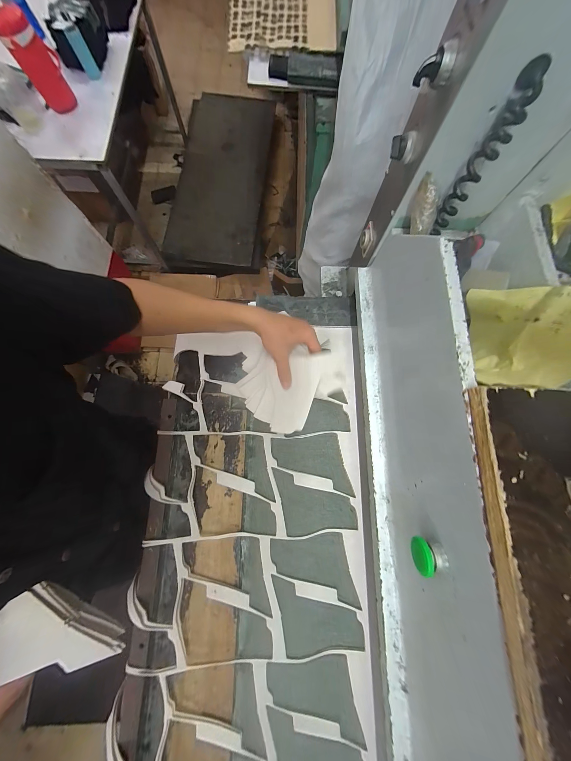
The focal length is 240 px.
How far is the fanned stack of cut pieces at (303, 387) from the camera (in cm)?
44.9
